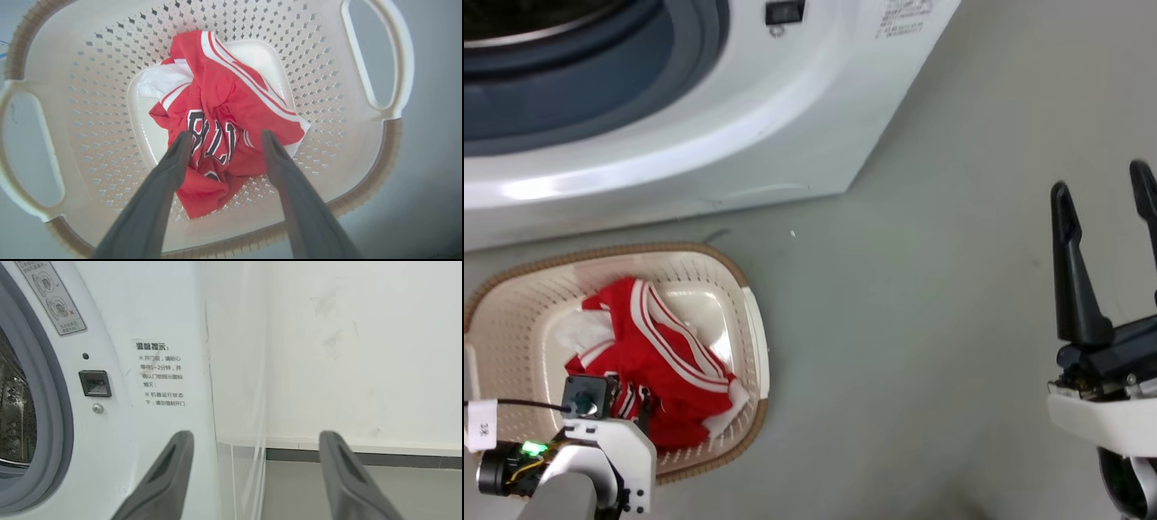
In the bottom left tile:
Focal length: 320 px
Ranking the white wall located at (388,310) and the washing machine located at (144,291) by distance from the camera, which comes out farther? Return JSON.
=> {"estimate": "white wall"}
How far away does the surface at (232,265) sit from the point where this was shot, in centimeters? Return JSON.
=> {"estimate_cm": 29.7}
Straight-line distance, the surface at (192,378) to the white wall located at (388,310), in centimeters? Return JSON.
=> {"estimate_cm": 69.4}
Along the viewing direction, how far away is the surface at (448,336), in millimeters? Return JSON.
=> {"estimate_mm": 751}
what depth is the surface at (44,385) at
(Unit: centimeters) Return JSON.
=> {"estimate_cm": 27.3}
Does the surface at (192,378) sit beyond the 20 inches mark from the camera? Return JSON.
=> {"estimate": false}
